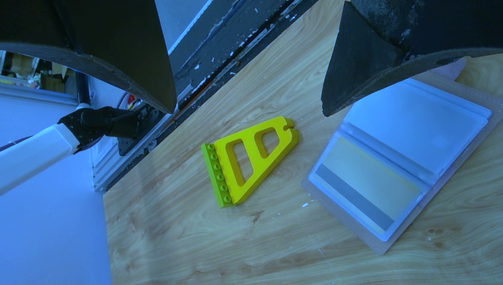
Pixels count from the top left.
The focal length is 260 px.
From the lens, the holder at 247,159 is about 0.357 m away.
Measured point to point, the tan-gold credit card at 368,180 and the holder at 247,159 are 0.164 m apart.
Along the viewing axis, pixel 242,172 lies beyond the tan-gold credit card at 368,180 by 0.120 m.
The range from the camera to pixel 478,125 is 0.192 m.
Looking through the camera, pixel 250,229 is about 0.343 m away.
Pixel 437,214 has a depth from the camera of 0.211 m.
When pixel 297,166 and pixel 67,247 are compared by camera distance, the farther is pixel 67,247.
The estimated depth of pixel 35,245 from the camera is 0.582 m.
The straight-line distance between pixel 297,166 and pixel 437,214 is 0.139 m.
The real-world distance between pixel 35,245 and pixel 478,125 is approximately 0.808 m.
